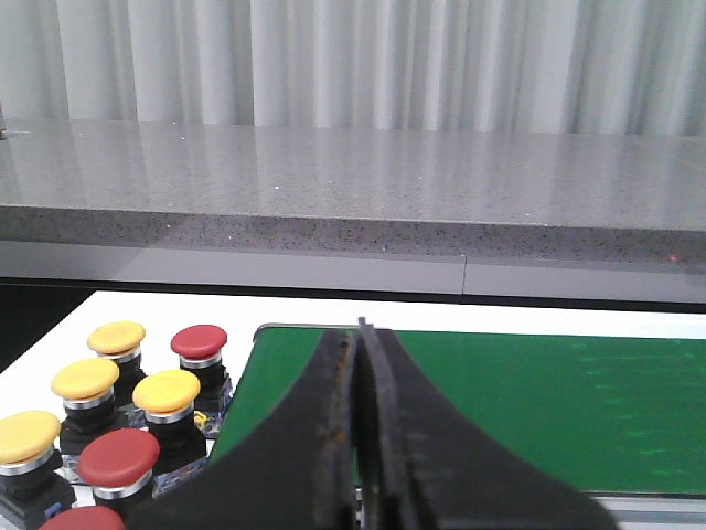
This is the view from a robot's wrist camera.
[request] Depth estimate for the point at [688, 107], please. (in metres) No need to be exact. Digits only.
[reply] 1.09
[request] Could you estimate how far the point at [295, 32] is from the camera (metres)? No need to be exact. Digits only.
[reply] 1.09
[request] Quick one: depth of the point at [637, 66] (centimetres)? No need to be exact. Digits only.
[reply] 108
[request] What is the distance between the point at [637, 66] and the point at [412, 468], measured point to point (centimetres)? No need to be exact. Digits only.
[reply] 121
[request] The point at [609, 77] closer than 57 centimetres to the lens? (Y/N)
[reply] N
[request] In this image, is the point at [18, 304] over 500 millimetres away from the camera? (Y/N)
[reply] Y
